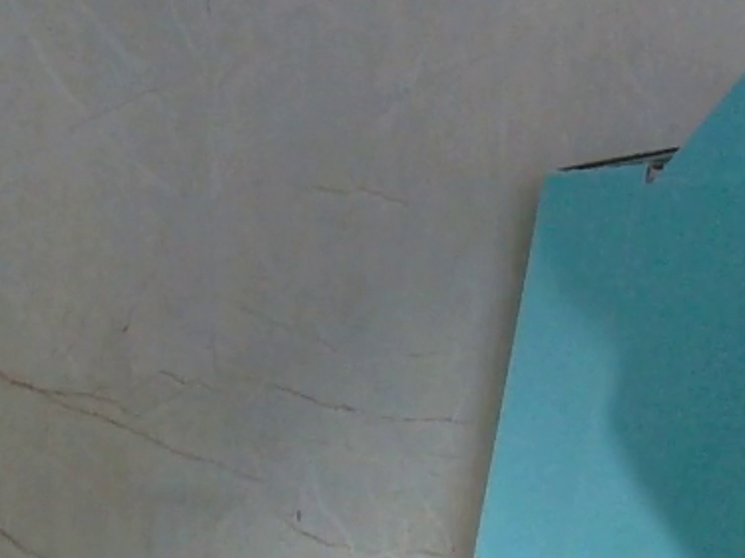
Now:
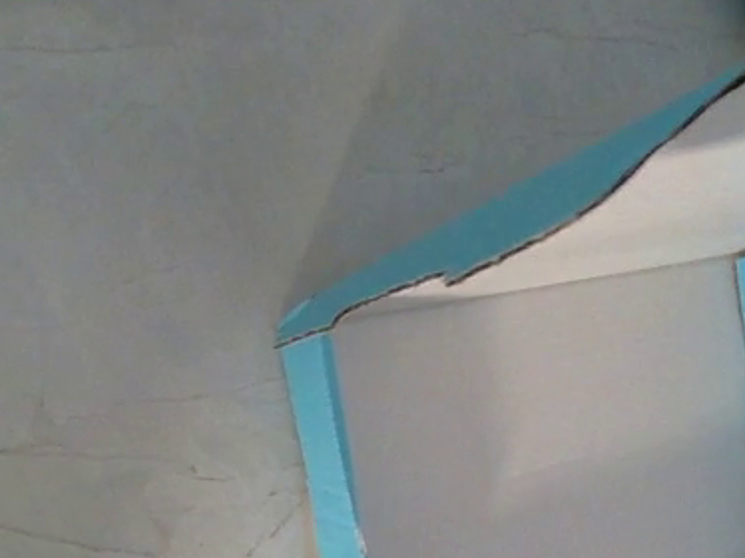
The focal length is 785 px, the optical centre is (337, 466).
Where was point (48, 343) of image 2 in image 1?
[176, 235]
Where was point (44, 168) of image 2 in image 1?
out of view
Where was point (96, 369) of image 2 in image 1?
[230, 309]
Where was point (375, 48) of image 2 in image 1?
out of view
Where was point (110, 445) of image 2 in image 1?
[200, 438]
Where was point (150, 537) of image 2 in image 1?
out of view
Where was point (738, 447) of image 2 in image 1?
out of view
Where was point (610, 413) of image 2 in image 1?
out of view
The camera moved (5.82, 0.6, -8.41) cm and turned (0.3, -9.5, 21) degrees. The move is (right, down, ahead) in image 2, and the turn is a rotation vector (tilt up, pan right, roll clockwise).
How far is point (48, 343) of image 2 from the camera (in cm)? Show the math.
In image 1: (176, 235)
Lens distortion: small
Corrected for the turn = (176, 235) rotated by (-0.3, 9.5, -21) degrees = (237, 293)
Parallax in x = 237 - 48 = 189 px
Pixels from centre = 237 - 337 = -100 px
Depth = (focal length * move right - pixels from centre * move ahead) / parallax = (785 * 5.82 - (-100) * (-8.41)) / 189 = (4568.7 - 841) / 189 = 3727.7 / 189 = 19.7 cm
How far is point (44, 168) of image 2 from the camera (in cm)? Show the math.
In image 1: out of view, so can't triangulate
Estimated depth ~ 19.2 cm
